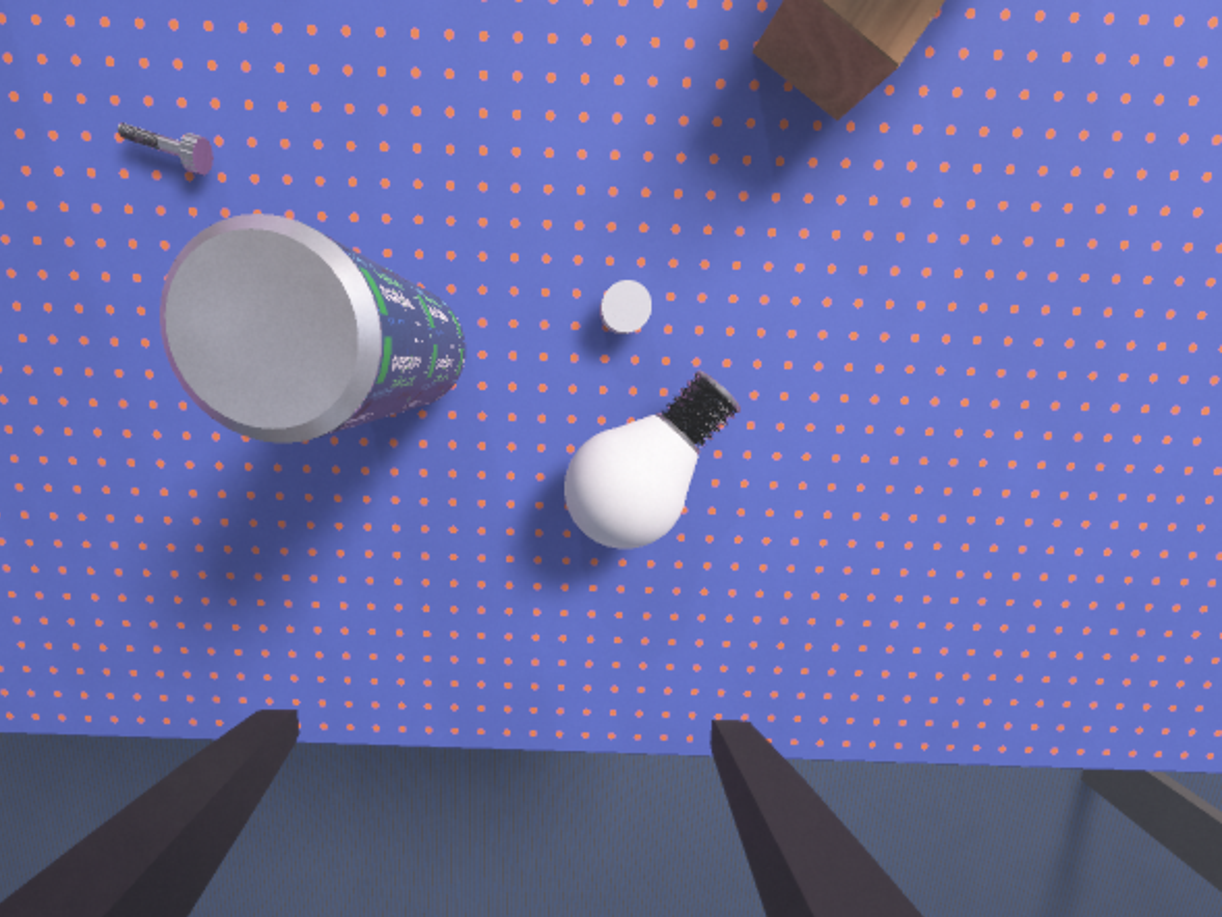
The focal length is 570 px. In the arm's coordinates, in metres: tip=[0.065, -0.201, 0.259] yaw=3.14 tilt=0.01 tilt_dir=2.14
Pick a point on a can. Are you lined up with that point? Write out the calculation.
Can: pixel (301, 332)
Going straight down, the gripper lands at: (538, 509)
Offset right in the picture ≈ -0.051 m
Offset up in the picture ≈ 0.076 m
Picture right, in the arm's axes = (cos(yaw), sin(yaw)) = (cos(3.14), sin(3.14)) = (-1.000, 0.002)
Picture up, in the arm's axes = (-sin(yaw), cos(yaw)) = (-0.002, -1.000)
Move = offset right × picture right + offset up × picture up = -0.051 × (-1.000, 0.002) + 0.076 × (-0.002, -1.000) = (0.051, -0.076) m
Goal = tip + move = (0.065, -0.201) + (0.051, -0.076) = (0.116, -0.277) m
Distance to move = √(0.051² + (-0.076)²) = 0.092 m
Lined up (within 0.02 m)? 0.092 ≥ 0.02, so no
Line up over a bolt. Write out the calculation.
Bolt: pixel (189, 148)
Going straight down, the gripper lands at: (538, 509)
Offset right in the picture ≈ -0.143 m
Offset up in the picture ≈ 0.152 m
Picture right, in the arm's axes = (cos(yaw), sin(yaw)) = (cos(3.14), sin(3.14)) = (-1.000, 0.002)
Picture up, in the arm's axes = (-sin(yaw), cos(yaw)) = (-0.002, -1.000)
Move = offset right × picture right + offset up × picture up = -0.143 × (-1.000, 0.002) + 0.152 × (-0.002, -1.000) = (0.143, -0.152) m
Goal = tip + move = (0.065, -0.201) + (0.143, -0.152) = (0.208, -0.353) m
Distance to move = √(0.143² + (-0.152)²) = 0.209 m
Lined up already (within 0.02 m)? 0.209 ≥ 0.02, so no
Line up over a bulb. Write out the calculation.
Bulb: pixel (644, 467)
Going straight down, the gripper lands at: (538, 509)
Offset right in the picture ≈ 0.043 m
Offset up in the picture ≈ 0.030 m
Picture right, in the arm's axes = (cos(yaw), sin(yaw)) = (cos(3.14), sin(3.14)) = (-1.000, 0.002)
Picture up, in the arm's axes = (-sin(yaw), cos(yaw)) = (-0.002, -1.000)
Move = offset right × picture right + offset up × picture up = 0.043 × (-1.000, 0.002) + 0.030 × (-0.002, -1.000) = (-0.043, -0.030) m
Goal = tip + move = (0.065, -0.201) + (-0.043, -0.030) = (0.022, -0.231) m
Distance to move = √((-0.043)² + (-0.030)²) = 0.052 m
Lined up already (within 0.02 m)? 0.052 ≥ 0.02, so no
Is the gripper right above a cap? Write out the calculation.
Cap: pixel (625, 308)
Going straight down, the gripper lands at: (538, 509)
Offset right in the picture ≈ 0.037 m
Offset up in the picture ≈ 0.094 m
Picture right, in the arm's axes = (cos(yaw), sin(yaw)) = (cos(3.14), sin(3.14)) = (-1.000, 0.002)
Picture up, in the arm's axes = (-sin(yaw), cos(yaw)) = (-0.002, -1.000)
Move = offset right × picture right + offset up × picture up = 0.037 × (-1.000, 0.002) + 0.094 × (-0.002, -1.000) = (-0.037, -0.094) m
Goal = tip + move = (0.065, -0.201) + (-0.037, -0.094) = (0.028, -0.295) m
Distance to move = √((-0.037)² + (-0.094)²) = 0.101 m
Lined up (within 0.02 m)? 0.101 ≥ 0.02, so no
